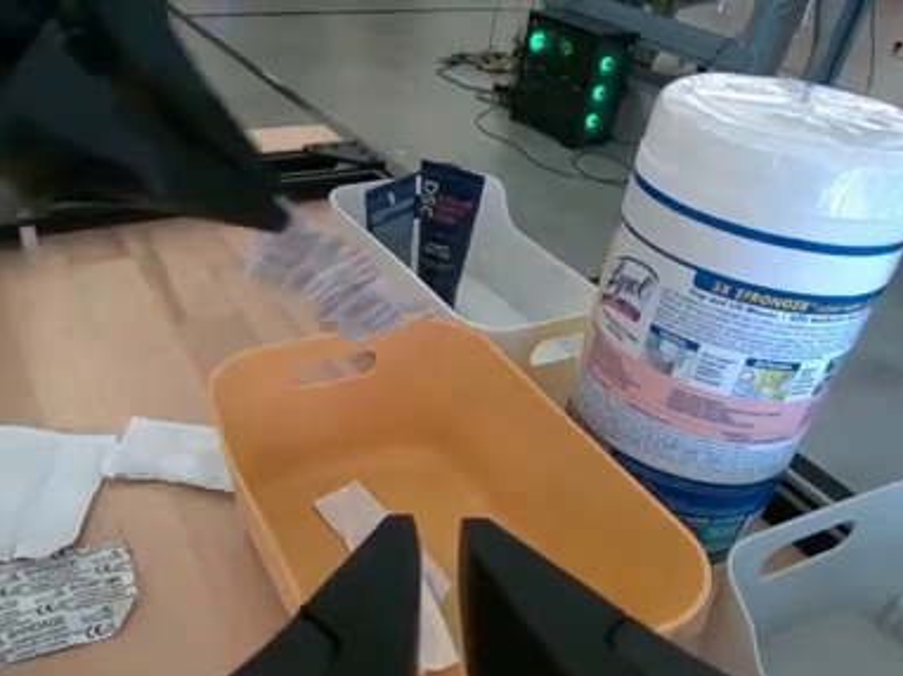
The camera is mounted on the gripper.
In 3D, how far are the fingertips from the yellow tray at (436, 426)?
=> Around 31.0 cm to the yellow tray at (436, 426).
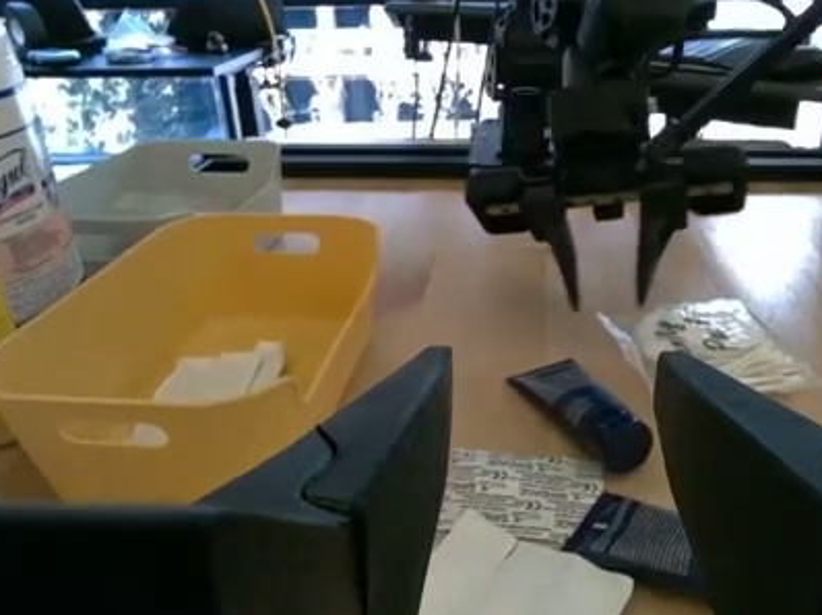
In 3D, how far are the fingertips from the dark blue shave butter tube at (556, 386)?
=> Around 27.6 cm to the dark blue shave butter tube at (556, 386).
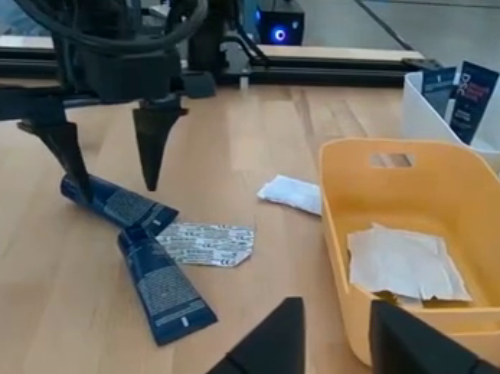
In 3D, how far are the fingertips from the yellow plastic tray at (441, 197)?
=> Around 35.3 cm to the yellow plastic tray at (441, 197).
